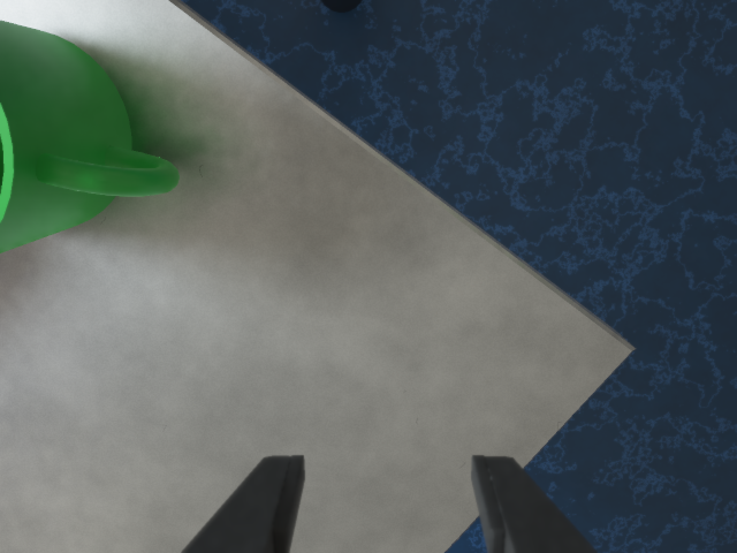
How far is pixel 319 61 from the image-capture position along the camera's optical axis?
1.099 meters

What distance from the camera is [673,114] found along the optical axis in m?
1.115

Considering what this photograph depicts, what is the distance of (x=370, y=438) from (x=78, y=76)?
0.215 metres

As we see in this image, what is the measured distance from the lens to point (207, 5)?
1.076m

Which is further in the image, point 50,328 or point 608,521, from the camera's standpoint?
point 608,521

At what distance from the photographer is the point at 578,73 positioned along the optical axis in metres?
1.098

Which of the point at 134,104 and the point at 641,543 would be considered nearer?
the point at 134,104

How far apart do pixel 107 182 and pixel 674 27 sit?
3.850 feet

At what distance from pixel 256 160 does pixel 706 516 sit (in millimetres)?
1494

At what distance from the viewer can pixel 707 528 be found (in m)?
1.357

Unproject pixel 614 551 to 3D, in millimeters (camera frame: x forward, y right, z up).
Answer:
(1378, 581, -649)

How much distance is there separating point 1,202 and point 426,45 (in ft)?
3.337

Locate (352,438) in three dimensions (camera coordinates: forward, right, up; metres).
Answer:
(0.307, -0.008, -0.085)

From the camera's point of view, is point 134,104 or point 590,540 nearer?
point 134,104

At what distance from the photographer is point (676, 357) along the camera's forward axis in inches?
49.07

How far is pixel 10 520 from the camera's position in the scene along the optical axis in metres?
0.323

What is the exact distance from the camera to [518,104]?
111.4cm

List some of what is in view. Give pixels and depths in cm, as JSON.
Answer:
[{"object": "mug", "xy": [68, 123], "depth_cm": 21.3}]
